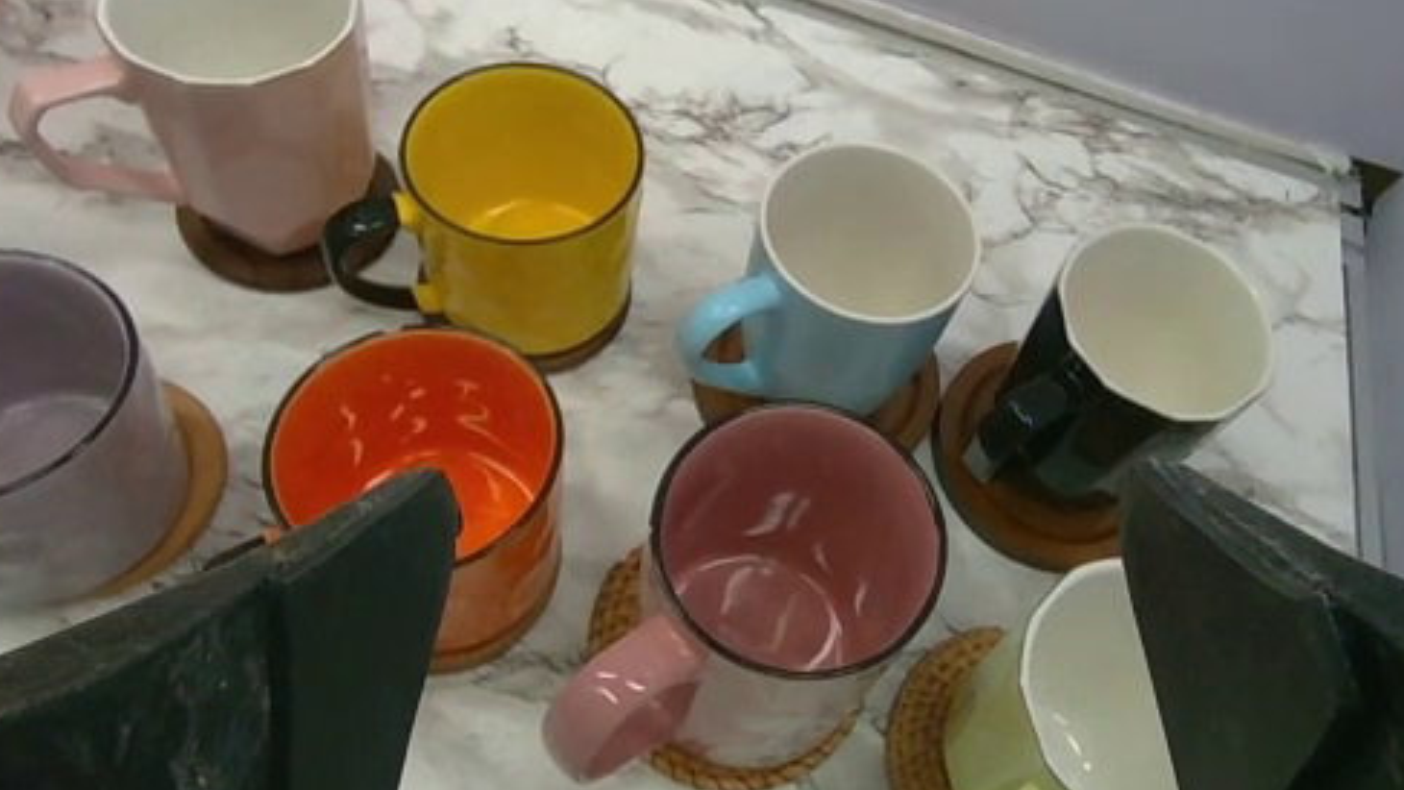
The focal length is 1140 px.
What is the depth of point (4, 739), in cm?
6.8
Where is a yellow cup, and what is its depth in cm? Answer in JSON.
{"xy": [523, 154], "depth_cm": 47.6}
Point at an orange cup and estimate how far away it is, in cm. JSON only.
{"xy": [445, 399], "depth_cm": 39.9}
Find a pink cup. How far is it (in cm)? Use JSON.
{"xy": [797, 540], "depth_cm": 42.1}
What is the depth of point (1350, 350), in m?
0.60
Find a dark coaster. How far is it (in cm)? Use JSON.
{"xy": [1047, 534], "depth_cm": 47.6}
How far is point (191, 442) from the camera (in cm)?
42.2
